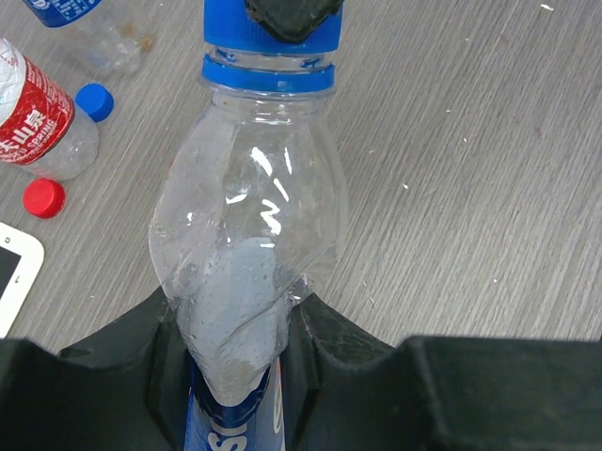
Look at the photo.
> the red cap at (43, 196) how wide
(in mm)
34
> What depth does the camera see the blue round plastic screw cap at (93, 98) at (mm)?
330
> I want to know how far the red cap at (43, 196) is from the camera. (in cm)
31.7
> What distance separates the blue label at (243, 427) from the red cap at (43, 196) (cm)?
27.2
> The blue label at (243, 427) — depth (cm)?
10.8
